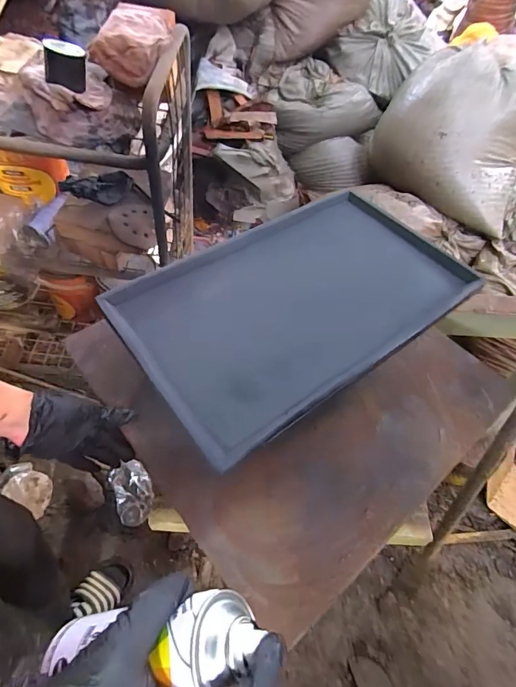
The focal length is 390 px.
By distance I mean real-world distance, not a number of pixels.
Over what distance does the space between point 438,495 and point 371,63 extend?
2.228m

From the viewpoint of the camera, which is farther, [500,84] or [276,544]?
[500,84]

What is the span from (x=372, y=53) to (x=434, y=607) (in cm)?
258.4

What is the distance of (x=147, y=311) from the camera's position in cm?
43.2

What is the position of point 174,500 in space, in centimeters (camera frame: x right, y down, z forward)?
(-10.5, 19.9, 49.3)

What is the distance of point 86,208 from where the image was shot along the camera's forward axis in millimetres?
844

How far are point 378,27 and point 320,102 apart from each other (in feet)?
2.189

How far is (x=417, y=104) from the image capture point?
5.656ft

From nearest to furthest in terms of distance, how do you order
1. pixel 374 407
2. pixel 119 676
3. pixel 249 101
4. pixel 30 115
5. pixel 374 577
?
pixel 119 676, pixel 374 407, pixel 30 115, pixel 374 577, pixel 249 101

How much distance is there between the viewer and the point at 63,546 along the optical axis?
1.167 m

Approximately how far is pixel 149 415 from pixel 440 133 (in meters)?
1.760

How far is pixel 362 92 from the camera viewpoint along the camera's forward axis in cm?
207.4

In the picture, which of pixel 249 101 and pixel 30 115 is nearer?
pixel 30 115

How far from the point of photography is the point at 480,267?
5.604 ft

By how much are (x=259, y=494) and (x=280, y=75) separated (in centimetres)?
236.0

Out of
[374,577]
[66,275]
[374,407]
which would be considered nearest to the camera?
[374,407]

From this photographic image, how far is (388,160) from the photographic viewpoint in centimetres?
197.5

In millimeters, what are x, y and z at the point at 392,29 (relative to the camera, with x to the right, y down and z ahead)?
(766, -1790, 2219)

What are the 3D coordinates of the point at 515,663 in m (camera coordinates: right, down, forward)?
(0.690, 0.857, 1.043)

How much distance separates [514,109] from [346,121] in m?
0.780

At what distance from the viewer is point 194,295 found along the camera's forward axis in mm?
456

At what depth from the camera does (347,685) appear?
3.445 ft

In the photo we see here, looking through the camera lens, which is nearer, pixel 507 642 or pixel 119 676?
pixel 119 676
